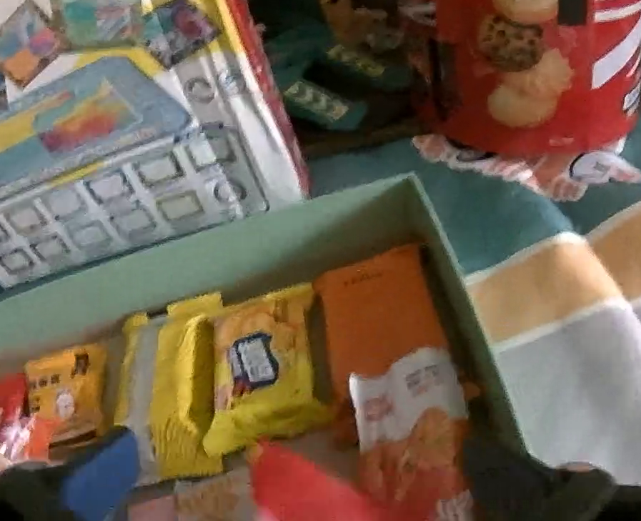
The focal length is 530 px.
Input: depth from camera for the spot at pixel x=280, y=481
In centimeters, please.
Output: 18.0 cm
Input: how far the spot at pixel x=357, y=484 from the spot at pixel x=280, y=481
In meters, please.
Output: 0.058 m
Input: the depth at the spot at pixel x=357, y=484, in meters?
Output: 0.224 m
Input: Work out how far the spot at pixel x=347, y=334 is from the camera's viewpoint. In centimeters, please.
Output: 26.4 cm
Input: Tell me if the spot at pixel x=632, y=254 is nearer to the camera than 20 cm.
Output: no
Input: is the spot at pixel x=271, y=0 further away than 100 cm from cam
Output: no
